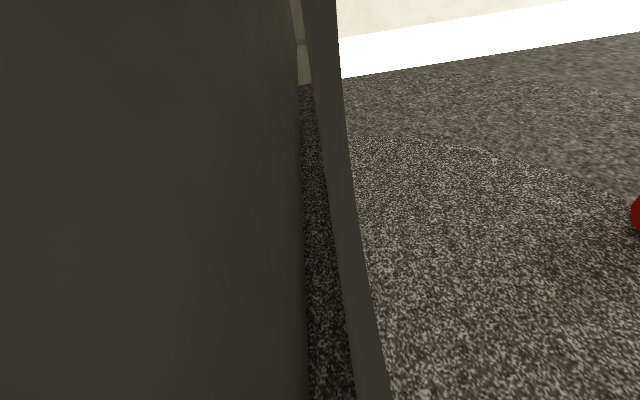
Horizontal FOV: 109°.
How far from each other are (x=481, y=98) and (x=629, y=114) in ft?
2.748

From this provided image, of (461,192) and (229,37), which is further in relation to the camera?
(461,192)

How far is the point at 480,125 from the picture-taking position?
5.301 feet

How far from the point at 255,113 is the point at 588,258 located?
1.361 meters

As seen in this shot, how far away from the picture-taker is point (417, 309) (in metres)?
0.876

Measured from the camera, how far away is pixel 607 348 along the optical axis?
73.4 cm

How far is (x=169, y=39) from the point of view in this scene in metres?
0.253

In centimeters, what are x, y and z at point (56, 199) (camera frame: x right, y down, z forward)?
(-14.5, 0.0, 12.7)

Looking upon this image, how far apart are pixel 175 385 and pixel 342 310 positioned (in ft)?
2.602

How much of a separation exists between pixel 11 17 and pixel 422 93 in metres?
2.351

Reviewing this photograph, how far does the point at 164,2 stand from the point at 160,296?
0.306 meters

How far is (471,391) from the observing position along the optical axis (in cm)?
70.5

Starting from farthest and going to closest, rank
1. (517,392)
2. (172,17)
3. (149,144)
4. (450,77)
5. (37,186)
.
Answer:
(450,77) > (517,392) > (172,17) > (149,144) > (37,186)

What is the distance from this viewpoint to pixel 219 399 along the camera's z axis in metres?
0.252

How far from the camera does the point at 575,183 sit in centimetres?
118.2

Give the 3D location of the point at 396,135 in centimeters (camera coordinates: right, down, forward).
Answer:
(54.8, -46.2, 165.7)

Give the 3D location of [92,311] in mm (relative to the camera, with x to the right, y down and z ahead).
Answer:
(-135, 66, 137)

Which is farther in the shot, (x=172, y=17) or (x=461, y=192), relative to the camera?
(x=461, y=192)

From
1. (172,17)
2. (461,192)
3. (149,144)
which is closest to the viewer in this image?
(149,144)

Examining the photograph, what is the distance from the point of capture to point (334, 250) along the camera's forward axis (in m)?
1.089

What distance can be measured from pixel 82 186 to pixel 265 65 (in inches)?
31.05

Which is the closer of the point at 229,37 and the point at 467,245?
the point at 229,37

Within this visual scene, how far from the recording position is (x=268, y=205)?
1.871 ft
